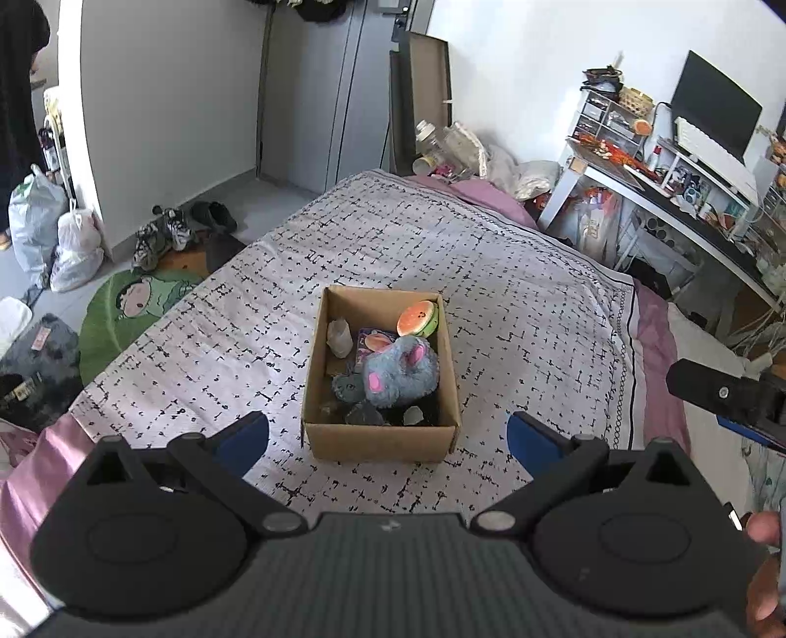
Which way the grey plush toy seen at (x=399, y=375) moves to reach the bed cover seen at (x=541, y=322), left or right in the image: right.
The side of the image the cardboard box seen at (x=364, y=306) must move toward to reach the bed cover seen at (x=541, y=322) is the right.
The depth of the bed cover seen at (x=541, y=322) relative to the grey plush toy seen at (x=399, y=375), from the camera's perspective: farther.
